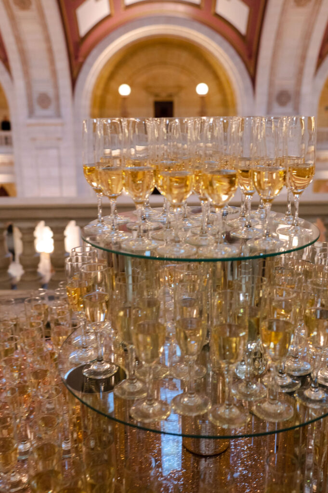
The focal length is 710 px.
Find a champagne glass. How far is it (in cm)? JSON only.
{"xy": [229, 351], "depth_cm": 106.7}
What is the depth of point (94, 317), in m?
1.157
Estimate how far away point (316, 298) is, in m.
1.164
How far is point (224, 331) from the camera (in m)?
1.078
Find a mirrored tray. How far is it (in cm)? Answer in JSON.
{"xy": [242, 245], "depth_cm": 112.2}
